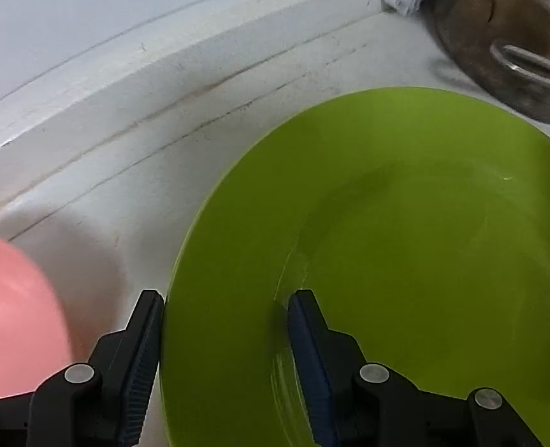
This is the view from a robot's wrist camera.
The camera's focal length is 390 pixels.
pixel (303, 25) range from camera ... 26.2 cm.
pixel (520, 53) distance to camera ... 19.3 cm.
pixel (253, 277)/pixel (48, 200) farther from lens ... Pixel (48, 200).
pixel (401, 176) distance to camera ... 14.4 cm.
